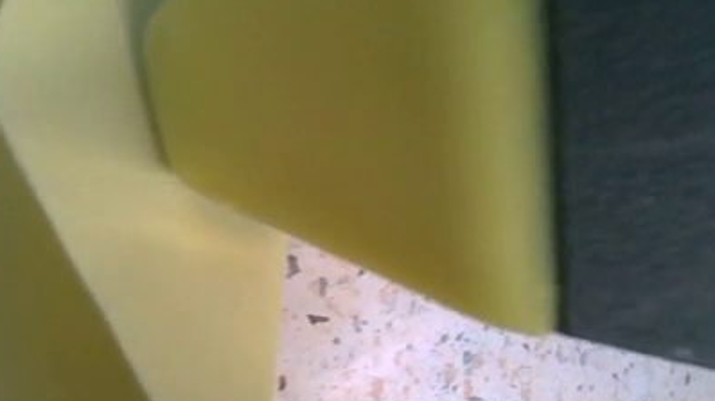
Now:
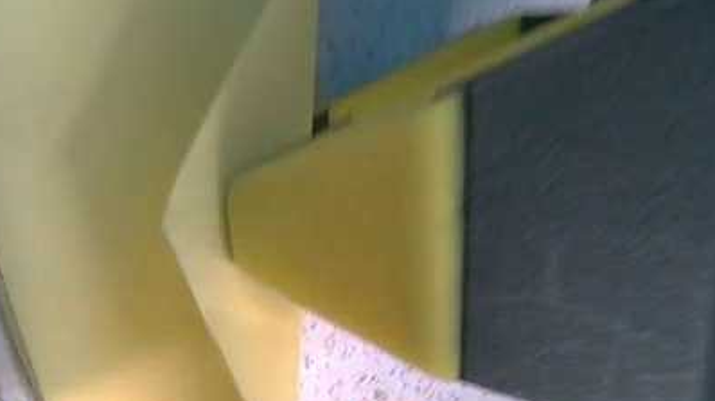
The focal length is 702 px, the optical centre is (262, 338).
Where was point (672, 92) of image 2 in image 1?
out of view
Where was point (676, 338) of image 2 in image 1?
out of view
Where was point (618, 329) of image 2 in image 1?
out of view
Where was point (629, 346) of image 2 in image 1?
out of view
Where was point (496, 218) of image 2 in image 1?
out of view
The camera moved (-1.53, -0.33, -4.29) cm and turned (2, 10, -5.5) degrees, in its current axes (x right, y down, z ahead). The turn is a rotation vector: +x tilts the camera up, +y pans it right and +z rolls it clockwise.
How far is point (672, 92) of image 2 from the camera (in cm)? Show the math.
Same point in image 1: out of view, so can't triangulate
Estimated depth ≈ 7.8 cm
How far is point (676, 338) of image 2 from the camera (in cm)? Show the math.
Same point in image 1: out of view, so can't triangulate
Estimated depth ≈ 8.7 cm
